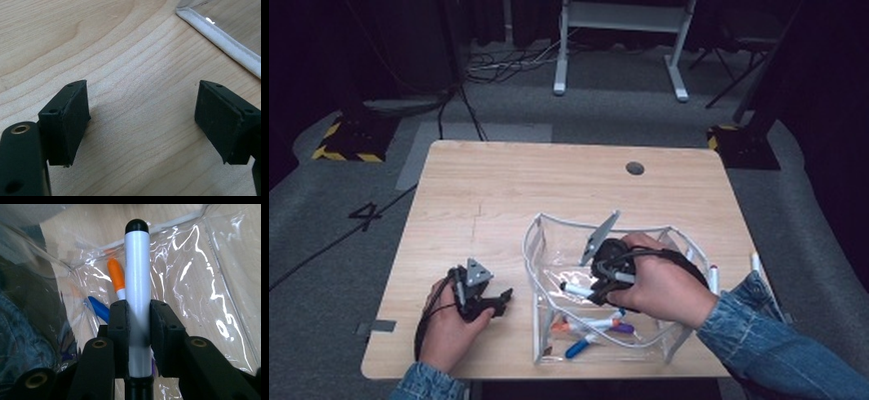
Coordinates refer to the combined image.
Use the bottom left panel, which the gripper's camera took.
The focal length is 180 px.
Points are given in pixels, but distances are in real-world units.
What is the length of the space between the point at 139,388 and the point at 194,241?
8.46 inches

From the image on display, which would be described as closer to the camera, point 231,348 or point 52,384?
point 52,384

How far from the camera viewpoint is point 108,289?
0.246 meters

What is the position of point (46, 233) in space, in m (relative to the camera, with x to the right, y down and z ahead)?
(-0.122, -0.099, 0.250)

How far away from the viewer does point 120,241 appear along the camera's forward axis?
0.244m

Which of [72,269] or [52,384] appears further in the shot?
[72,269]

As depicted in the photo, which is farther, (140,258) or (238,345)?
(238,345)

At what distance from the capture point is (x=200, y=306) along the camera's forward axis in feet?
0.803

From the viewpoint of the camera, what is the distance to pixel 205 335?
243mm

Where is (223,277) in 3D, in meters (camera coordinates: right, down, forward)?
(0.127, -0.034, 0.245)

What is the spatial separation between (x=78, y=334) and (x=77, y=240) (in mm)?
133

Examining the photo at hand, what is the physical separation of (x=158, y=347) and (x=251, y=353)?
0.221 metres

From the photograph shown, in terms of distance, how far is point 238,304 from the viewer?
244 mm

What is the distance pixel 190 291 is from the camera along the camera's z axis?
0.804 ft

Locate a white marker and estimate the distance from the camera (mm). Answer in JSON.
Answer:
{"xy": [137, 281], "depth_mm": 104}

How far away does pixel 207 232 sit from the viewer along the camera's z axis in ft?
0.808

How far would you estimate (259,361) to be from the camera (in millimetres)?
242

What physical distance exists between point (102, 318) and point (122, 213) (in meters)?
0.151
